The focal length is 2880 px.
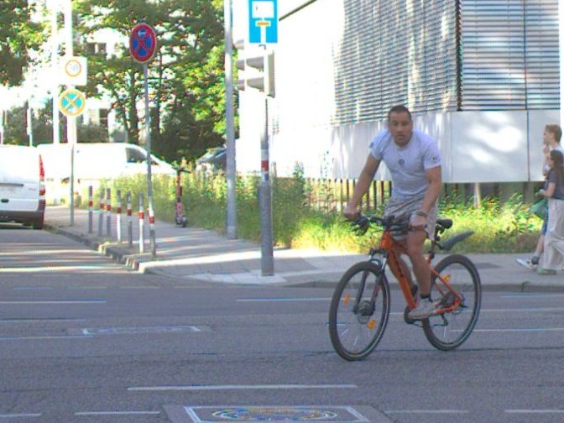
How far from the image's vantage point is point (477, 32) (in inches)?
1866

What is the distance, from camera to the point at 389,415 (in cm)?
1687

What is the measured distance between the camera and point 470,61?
160 feet

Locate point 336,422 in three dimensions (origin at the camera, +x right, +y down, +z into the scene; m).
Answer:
(0.31, 1.19, 16.30)

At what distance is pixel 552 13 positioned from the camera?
47072mm

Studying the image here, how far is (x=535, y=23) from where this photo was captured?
47032 millimetres

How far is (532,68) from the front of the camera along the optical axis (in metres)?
47.1

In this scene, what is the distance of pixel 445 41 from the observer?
51404 millimetres

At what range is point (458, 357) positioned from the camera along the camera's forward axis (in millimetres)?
21093

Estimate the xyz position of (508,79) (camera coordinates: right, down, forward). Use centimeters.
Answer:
(370, -215, 4699)

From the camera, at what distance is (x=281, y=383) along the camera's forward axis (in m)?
19.1
